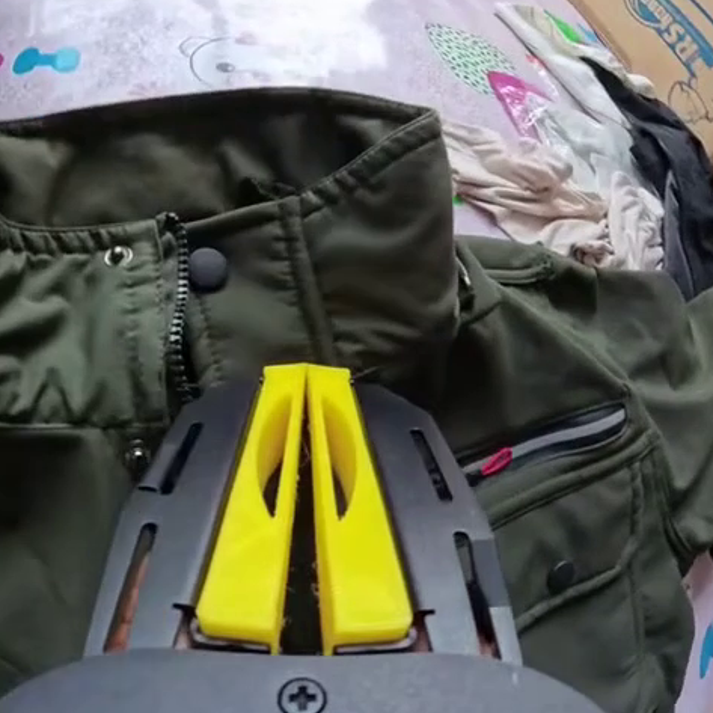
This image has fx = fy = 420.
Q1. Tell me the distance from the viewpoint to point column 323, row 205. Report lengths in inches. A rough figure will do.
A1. 8 in

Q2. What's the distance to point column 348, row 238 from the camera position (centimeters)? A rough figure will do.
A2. 20 cm

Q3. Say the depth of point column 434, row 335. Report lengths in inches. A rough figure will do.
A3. 8 in

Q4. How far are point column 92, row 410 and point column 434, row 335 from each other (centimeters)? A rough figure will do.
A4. 15 cm

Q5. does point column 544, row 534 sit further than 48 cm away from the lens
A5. no

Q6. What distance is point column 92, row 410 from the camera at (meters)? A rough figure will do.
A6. 0.15 m

